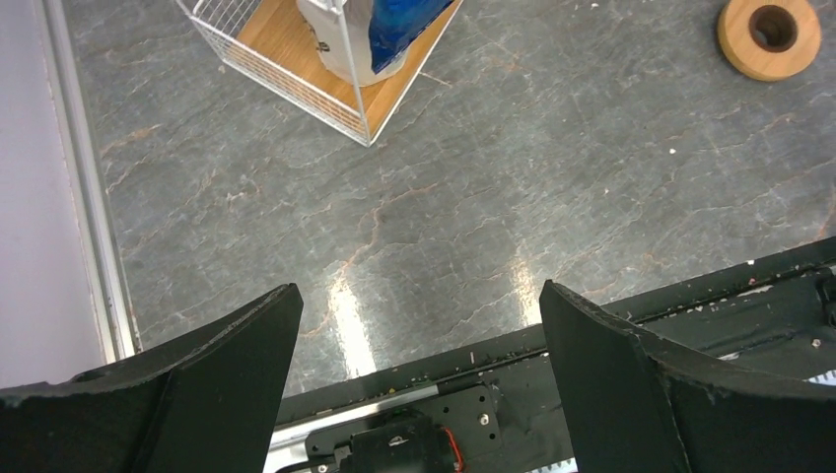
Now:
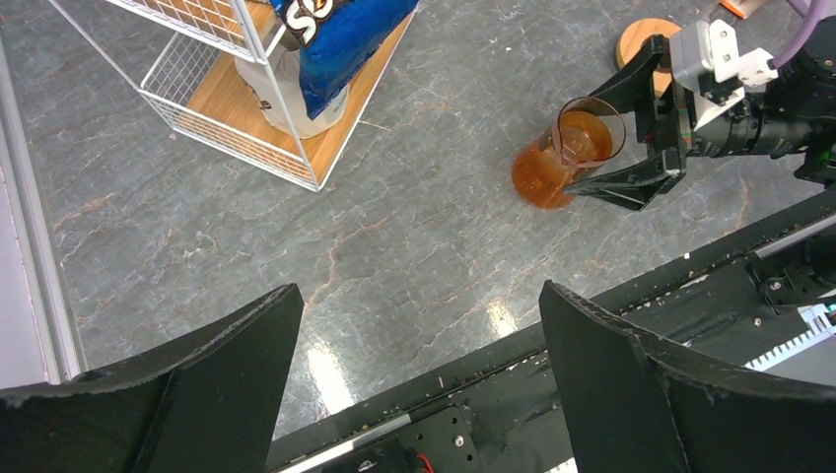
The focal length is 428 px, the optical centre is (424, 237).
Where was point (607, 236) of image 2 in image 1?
[669, 231]
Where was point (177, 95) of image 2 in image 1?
[230, 24]
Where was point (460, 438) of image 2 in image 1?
[486, 416]
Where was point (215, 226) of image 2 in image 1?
[260, 171]
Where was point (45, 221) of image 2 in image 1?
[92, 145]
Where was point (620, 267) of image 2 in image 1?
[677, 266]
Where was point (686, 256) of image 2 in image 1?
[751, 263]
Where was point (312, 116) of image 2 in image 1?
[376, 69]
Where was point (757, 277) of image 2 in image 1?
[826, 295]
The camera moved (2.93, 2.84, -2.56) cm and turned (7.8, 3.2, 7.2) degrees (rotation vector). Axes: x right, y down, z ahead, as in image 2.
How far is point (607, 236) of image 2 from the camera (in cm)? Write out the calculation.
Same point in image 1: (669, 231)
Lens distortion: small
Without the rotation = (669, 231) rotated by (-7.8, -3.2, -7.2) degrees = (640, 260)
Parallax in x = 640 - 607 = 33 px
Pixels from centre = 640 - 424 = 216 px
Depth = (focal length * move right - pixels from centre * move ahead) / parallax = (428 * 2.93 - 216 * (-2.56)) / 33 = (1254.04 - (-552.96)) / 33 = 1807 / 33 = 54.8 cm
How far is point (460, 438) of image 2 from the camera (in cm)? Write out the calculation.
Same point in image 1: (486, 416)
Lens distortion: small
Without the rotation = (486, 416) rotated by (-7.8, -3.2, -7.2) degrees = (492, 479)
Parallax in y = 479 - 438 = 41 px
Pixels from centre = 479 - 237 = 242 px
Depth = (focal length * move down - pixels from centre * move ahead) / parallax = (428 * 2.84 - 242 * (-2.56)) / 41 = (1215.52 - (-619.52)) / 41 = 1835.04 / 41 = 44.8 cm
